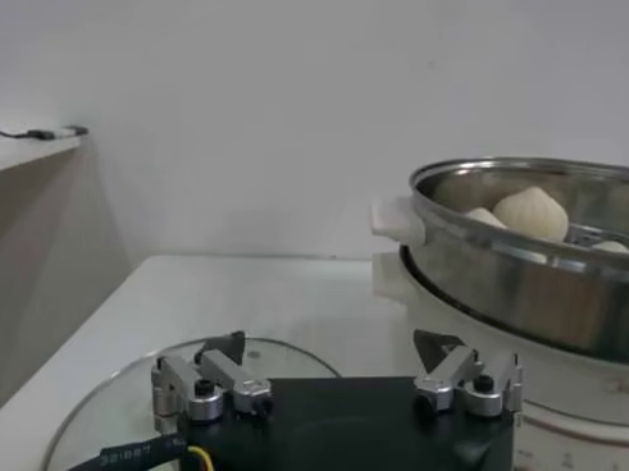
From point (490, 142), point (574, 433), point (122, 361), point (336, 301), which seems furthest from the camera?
point (490, 142)

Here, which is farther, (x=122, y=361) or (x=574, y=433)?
(x=122, y=361)

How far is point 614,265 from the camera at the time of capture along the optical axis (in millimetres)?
248

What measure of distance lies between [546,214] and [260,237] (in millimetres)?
450

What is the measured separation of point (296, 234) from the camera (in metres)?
0.73

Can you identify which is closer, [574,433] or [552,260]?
[552,260]

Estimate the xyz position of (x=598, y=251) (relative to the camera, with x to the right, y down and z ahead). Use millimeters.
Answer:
(169, 10, 250)

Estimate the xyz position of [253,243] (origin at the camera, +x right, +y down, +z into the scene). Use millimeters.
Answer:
(-108, 15, 741)

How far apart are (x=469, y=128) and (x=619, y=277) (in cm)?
44.7

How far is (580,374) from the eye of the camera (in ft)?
0.92

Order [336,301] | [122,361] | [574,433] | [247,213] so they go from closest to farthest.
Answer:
[574,433], [122,361], [336,301], [247,213]

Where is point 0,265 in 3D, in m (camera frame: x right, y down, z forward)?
(-0.590, 0.057, 0.775)

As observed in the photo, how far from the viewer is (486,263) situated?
293 mm

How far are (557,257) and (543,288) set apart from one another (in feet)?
0.08

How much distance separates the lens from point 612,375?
0.895 ft

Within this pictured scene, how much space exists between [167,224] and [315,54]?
377 mm

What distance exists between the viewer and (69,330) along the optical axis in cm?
82.4

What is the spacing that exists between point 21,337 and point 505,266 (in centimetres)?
92.9

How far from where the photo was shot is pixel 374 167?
2.235ft

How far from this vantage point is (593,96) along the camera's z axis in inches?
24.44

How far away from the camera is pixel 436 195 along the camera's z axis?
45.0 cm

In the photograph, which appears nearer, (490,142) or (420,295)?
(420,295)

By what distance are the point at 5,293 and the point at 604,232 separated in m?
0.98
